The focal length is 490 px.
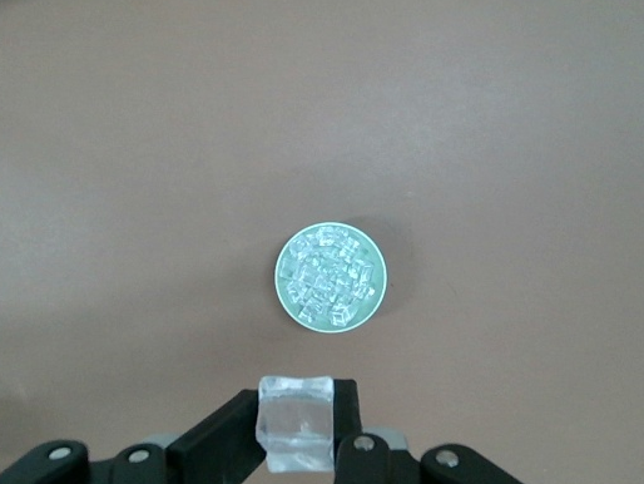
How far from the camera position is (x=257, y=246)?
2.091 ft

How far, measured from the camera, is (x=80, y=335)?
2.175ft

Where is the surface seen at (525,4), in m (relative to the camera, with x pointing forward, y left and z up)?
(0.587, -0.252, 0.295)

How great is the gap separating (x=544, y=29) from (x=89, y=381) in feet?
2.474

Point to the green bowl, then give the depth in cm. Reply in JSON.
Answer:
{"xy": [331, 277], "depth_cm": 60.3}

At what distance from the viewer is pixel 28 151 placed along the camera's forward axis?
25.16 inches

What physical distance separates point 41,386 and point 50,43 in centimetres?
46.3

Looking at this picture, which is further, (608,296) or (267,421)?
(608,296)

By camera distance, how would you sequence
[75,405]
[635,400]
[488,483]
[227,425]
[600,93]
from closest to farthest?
1. [488,483]
2. [227,425]
3. [600,93]
4. [635,400]
5. [75,405]

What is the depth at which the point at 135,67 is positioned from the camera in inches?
24.40

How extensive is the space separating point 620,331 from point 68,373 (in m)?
0.741

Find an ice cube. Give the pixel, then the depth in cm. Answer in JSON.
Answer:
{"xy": [297, 423], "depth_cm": 13.6}

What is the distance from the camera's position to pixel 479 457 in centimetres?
10.9

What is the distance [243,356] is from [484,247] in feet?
1.140

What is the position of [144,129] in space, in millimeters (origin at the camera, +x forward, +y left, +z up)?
(628, 231, 146)

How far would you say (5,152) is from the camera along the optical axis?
64.1cm

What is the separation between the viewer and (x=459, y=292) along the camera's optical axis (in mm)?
630

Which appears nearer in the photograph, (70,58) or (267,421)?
(267,421)

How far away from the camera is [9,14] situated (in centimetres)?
62.1
